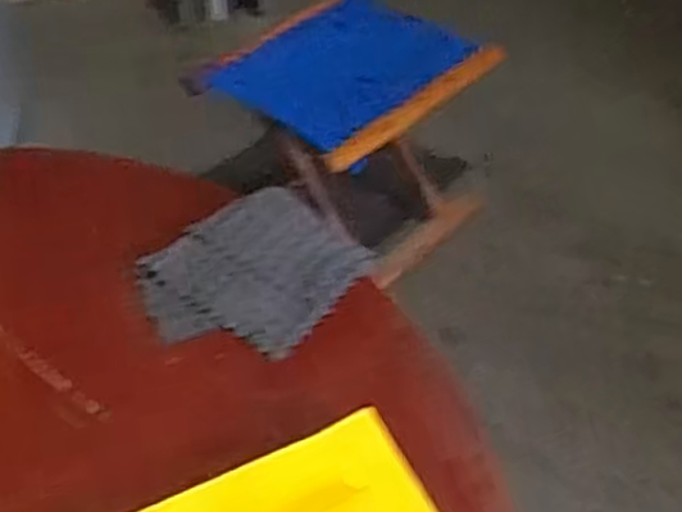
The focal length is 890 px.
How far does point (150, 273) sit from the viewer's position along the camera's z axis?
0.614 m

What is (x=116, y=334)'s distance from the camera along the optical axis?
0.589 m

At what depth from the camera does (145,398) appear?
0.561 meters

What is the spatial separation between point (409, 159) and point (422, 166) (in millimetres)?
23

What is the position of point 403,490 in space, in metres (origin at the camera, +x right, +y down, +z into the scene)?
(0.033, 0.125, 0.480)

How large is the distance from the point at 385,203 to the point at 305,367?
757 mm

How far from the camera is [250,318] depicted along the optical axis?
0.588 metres

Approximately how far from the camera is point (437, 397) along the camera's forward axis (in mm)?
560

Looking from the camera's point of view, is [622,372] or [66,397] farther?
[622,372]

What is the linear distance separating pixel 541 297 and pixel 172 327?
0.671 m

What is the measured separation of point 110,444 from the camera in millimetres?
548

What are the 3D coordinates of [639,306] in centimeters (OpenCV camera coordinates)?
(42.2, 7.1, 126.5)

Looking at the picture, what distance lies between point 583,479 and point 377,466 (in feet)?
2.107

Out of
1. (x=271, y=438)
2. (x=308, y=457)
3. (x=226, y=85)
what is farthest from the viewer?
(x=226, y=85)

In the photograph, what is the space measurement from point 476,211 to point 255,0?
0.754m

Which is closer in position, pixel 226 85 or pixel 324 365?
pixel 324 365

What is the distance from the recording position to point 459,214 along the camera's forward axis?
52.97 inches

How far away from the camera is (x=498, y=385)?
1.100m

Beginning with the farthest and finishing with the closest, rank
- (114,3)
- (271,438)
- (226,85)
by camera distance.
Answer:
(114,3) → (226,85) → (271,438)

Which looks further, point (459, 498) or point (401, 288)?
point (401, 288)

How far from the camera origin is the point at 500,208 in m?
1.385

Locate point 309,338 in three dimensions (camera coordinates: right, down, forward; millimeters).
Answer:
(-20, 53, 582)

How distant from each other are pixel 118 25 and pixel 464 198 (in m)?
0.922
